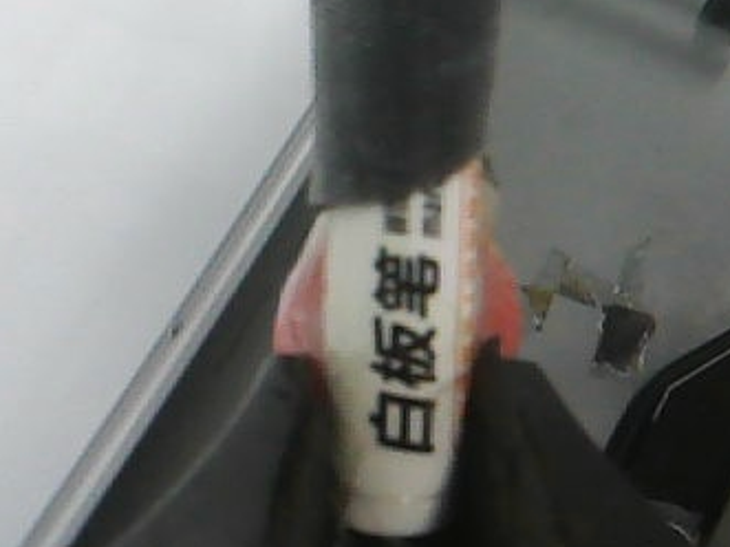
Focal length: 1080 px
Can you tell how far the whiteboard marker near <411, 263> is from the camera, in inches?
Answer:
Around 4.4 in.
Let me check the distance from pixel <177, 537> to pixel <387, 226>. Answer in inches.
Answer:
Around 1.5 in.
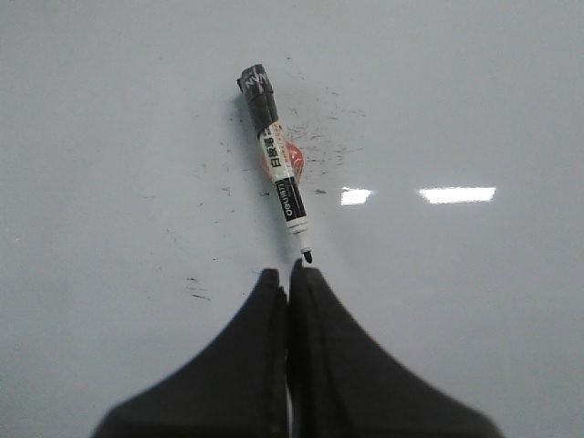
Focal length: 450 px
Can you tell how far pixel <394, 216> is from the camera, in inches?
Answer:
Around 12.7 in.
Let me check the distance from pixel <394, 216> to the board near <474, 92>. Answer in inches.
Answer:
Around 4.2 in.
